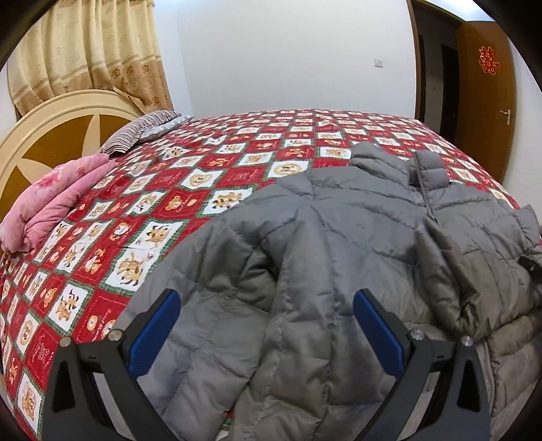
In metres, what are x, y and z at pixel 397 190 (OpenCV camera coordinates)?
(0.198, -0.061, 0.260)

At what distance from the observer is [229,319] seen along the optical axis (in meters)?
0.16

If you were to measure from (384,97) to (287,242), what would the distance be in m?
2.25

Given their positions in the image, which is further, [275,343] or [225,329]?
[225,329]

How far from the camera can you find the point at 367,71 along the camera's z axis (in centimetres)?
138.3

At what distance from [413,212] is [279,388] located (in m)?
0.26

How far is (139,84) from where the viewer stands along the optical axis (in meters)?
1.10

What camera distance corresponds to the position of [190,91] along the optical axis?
1834mm

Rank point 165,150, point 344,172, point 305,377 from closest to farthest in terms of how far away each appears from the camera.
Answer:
point 305,377, point 344,172, point 165,150

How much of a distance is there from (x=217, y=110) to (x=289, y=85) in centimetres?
82.2

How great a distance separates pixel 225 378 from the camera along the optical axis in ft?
0.38

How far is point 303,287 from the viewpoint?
129mm

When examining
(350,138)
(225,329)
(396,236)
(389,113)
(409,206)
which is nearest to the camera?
(225,329)

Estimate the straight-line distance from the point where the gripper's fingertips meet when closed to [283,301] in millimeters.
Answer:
19

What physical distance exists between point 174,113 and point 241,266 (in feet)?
4.89

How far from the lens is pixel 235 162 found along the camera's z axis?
0.49 metres

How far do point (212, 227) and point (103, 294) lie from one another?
0.19 m

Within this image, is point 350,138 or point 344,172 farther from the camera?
point 350,138

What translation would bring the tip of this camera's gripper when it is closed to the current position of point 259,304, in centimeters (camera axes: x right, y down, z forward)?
(-0.4, 2.8, 3.8)

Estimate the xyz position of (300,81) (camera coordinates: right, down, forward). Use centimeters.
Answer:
(34.8, -146.1, 162.3)

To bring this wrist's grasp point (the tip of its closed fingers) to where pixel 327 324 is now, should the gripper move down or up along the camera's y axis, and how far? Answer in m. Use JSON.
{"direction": "down", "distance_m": 0.022}

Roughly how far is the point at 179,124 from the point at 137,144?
338mm

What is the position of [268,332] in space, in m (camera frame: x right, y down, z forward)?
(0.003, 0.071, 0.133)

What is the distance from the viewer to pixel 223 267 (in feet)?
0.59

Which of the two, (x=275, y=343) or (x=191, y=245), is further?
(x=191, y=245)

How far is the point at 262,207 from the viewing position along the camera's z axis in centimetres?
19.5

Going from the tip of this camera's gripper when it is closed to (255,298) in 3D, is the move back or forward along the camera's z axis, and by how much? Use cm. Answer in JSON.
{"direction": "forward", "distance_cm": 4.0}
